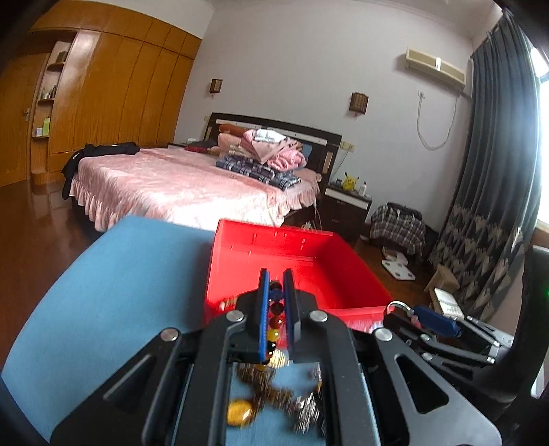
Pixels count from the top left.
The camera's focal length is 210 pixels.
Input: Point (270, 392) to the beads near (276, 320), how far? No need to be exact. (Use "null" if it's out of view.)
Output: 13 centimeters
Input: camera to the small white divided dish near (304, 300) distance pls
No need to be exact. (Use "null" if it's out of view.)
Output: null
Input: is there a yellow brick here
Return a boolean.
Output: false
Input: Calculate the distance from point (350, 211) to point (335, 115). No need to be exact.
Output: 116 centimeters
